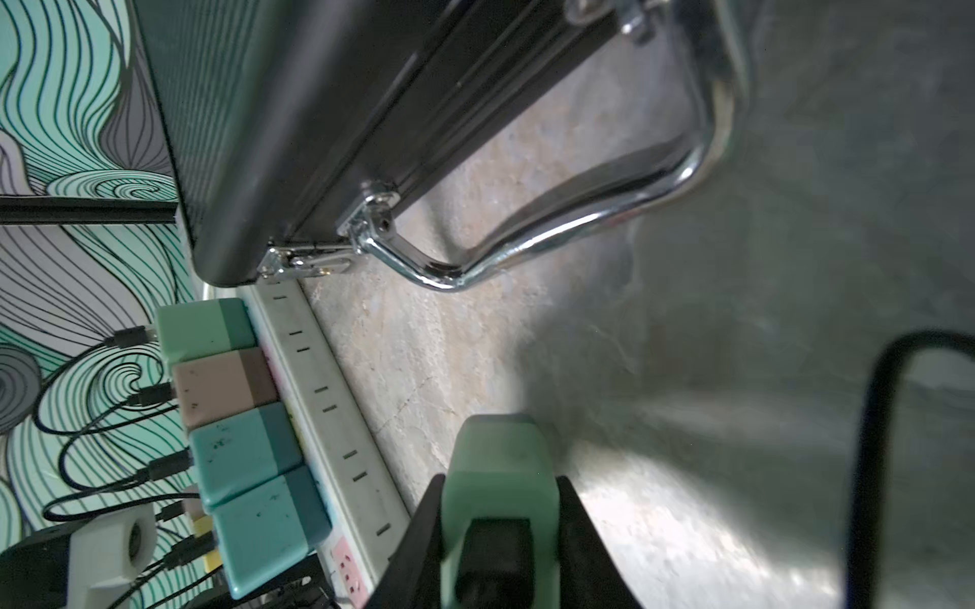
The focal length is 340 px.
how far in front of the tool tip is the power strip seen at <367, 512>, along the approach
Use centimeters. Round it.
5
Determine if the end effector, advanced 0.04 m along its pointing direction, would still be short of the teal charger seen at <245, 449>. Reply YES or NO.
YES
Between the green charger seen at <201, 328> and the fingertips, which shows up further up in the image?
the green charger seen at <201, 328>
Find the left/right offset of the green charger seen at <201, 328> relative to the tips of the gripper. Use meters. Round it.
left 0.19
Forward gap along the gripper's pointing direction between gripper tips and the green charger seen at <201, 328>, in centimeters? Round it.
13
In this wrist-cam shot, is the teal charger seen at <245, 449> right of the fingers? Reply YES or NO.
NO
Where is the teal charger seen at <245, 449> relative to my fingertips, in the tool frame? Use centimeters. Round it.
left 14; down 7; forward 7
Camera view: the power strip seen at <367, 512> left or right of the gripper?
left
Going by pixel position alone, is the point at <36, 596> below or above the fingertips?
below
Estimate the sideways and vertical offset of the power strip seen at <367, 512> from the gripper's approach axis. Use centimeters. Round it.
left 7; down 9
